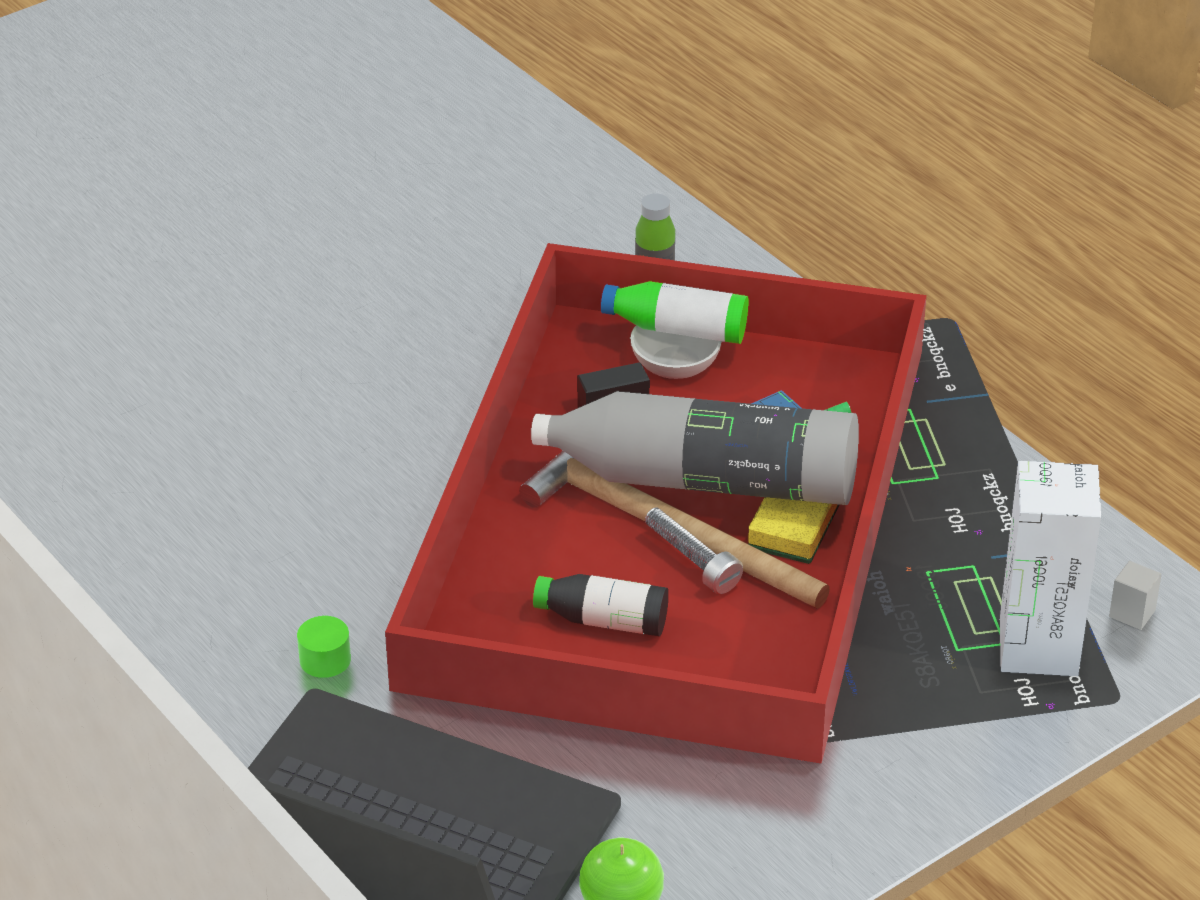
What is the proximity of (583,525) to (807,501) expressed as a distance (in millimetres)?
218

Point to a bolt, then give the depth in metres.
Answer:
(712, 564), 2.723 metres

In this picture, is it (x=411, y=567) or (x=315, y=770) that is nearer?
(x=315, y=770)

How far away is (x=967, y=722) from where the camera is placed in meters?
2.623

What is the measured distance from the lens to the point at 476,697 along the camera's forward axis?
8.644 feet

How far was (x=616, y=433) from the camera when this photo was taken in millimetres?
2776

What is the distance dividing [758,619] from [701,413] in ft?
0.676

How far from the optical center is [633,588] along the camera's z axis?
2687 millimetres

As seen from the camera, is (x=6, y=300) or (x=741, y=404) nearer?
(x=741, y=404)

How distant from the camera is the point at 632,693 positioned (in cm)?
258.4

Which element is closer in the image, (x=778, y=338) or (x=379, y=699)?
(x=379, y=699)

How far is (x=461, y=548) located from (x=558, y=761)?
29.3 centimetres

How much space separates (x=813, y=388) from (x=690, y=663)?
0.421 m

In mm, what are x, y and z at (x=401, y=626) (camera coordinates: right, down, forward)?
(-178, 158, 2613)

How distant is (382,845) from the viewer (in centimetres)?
229.1

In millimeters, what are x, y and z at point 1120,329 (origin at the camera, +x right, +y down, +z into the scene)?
(814, -189, 4554)

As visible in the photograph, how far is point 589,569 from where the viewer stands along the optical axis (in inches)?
109.23

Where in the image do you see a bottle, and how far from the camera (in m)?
[604,602], 2.683 m

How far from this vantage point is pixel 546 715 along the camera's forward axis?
262.8 centimetres
